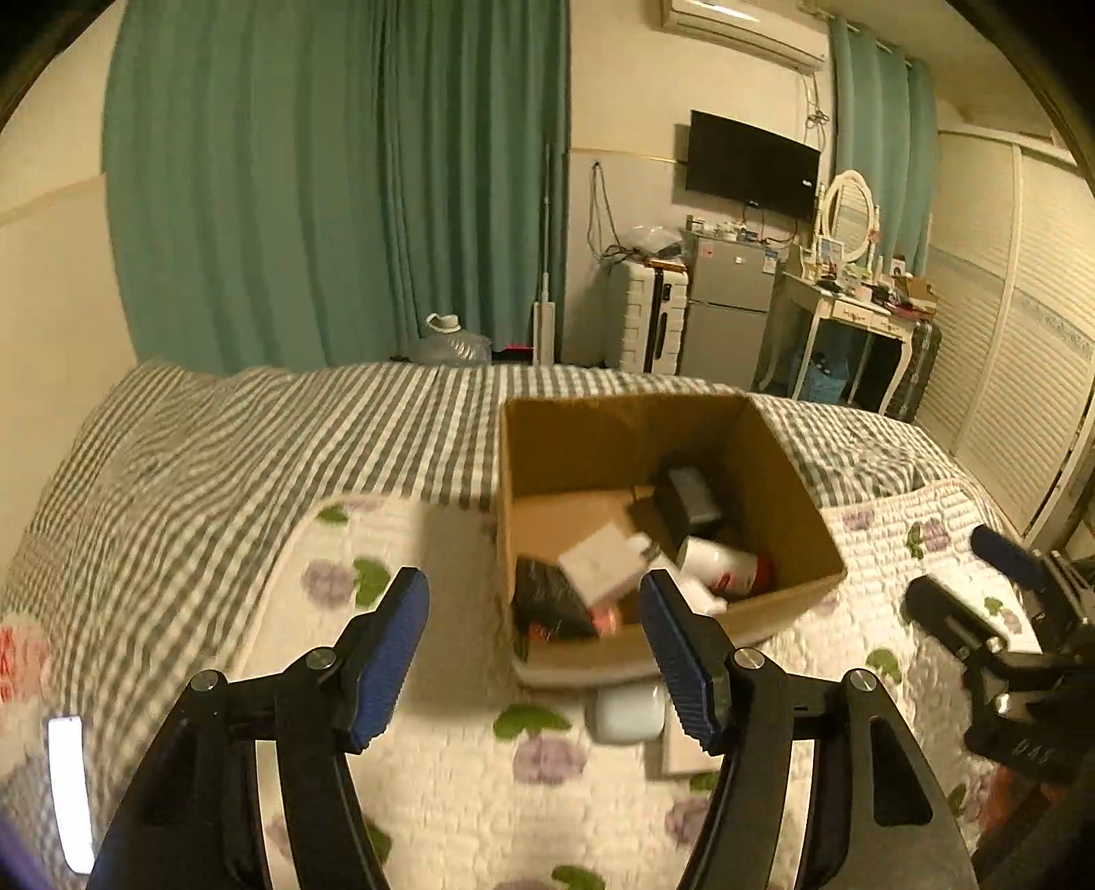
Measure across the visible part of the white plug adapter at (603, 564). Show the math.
Actual span ~ 4.9 cm
Edges: (586, 539), (624, 595)
Span in the image = sqrt((624 - 586)**2 + (595 - 539)**2) = 68 px
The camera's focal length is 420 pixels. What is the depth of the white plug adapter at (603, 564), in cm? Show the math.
Distance = focal length * actual span / span in the image = 420 * 4.9 / 68 = 30.3 cm
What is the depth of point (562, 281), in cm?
199.1
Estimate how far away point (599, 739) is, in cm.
24.3
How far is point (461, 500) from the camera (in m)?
0.37
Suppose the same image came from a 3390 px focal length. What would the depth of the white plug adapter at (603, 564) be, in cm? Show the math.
Distance = focal length * actual span / span in the image = 3390 * 4.9 / 68 = 244.3 cm
